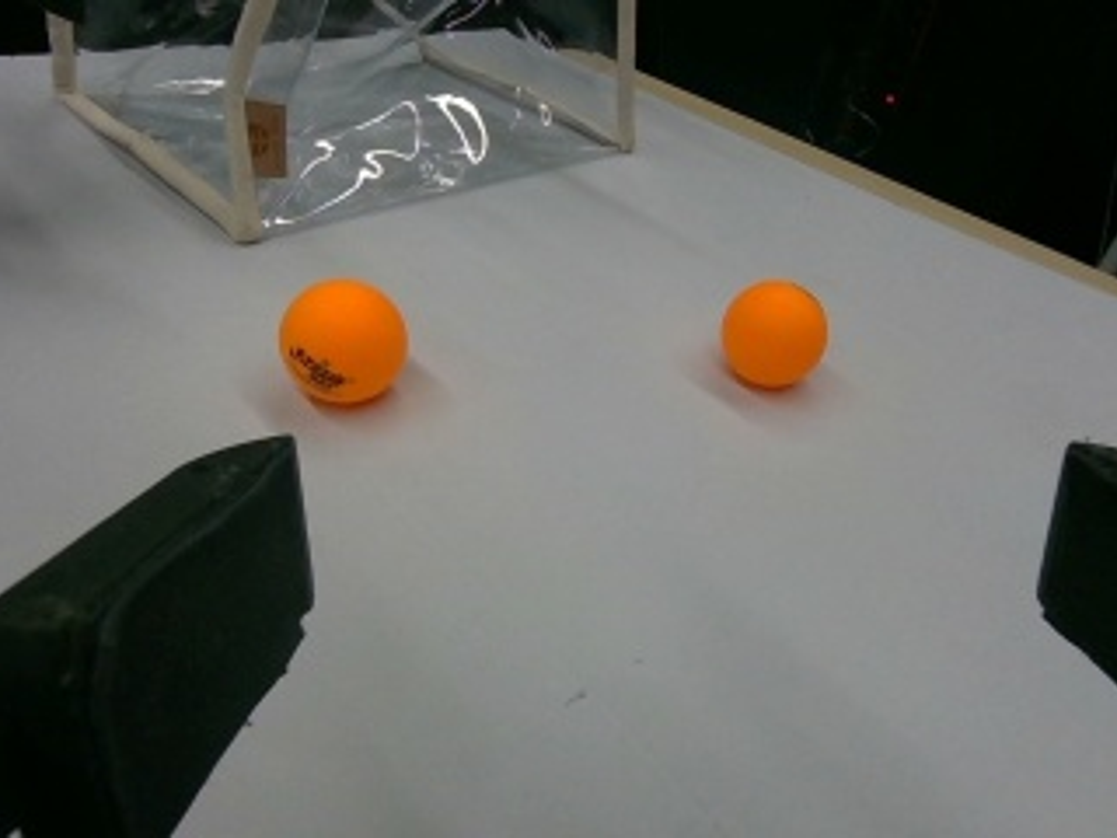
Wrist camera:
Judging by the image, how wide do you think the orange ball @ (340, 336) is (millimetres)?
Around 38 millimetres
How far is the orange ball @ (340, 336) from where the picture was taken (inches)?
Around 9.1 inches
